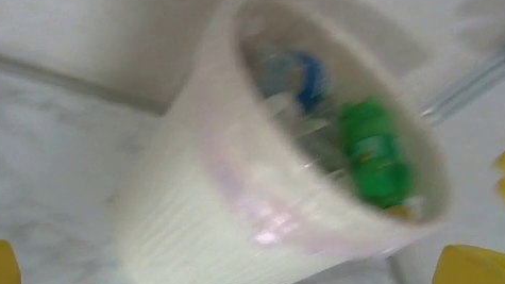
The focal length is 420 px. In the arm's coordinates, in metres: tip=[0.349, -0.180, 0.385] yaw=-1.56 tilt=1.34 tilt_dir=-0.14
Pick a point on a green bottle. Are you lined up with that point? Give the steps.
Green bottle: at (380, 171)
Spot straight below the gripper: below the picture
Gap right in the picture ≈ 0.245 m
Gap up in the picture ≈ 0.215 m
Picture right, in the arm's axes = (cos(yaw), sin(yaw)) = (cos(-1.56), sin(-1.56)) = (0.011, -1.000)
Picture up, in the arm's axes = (-sin(yaw), cos(yaw)) = (1.000, 0.011)
Move = gap right * picture right + gap up * picture up = 0.245 * (0.011, -1.000) + 0.215 * (1.000, 0.011) = (0.218, -0.243) m
Goal = tip + move = (0.349, -0.180) + (0.218, -0.243) = (0.567, -0.423) m
Distance to move = sqrt(0.218^2 + (-0.243)^2) = 0.326 m
Lined up (within 0.02 m)? 0.326 >= 0.02, so no
